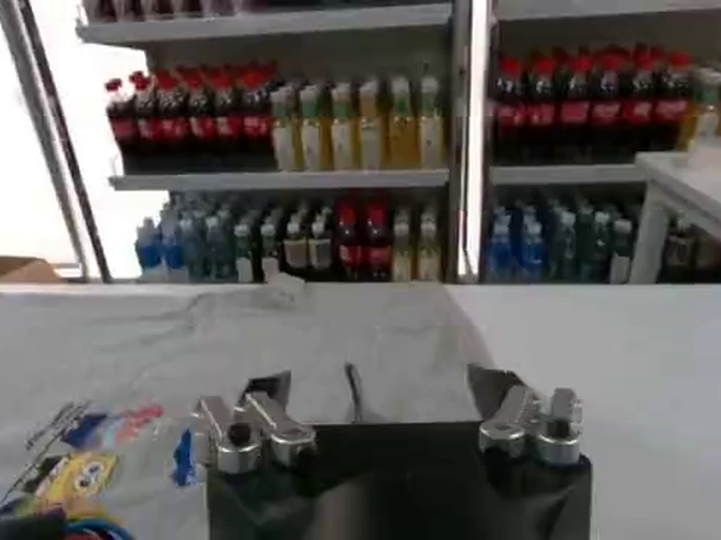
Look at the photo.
**From point (245, 106), how far is the shirt @ (87, 352)? (in centimeters) Reply in plain English.**
It comes to 91 centimeters.

**From point (508, 159), how far is point (693, 332)? (in centimeters) Reply in plain English.**
It comes to 83 centimeters.

**From point (524, 156), how far is point (699, 369)? (in centimeters) Reply in plain English.**
It comes to 89 centimeters.

**From point (11, 154), how far is point (190, 236)? (in centimeters) Reply in plain English.**
It comes to 128 centimeters.

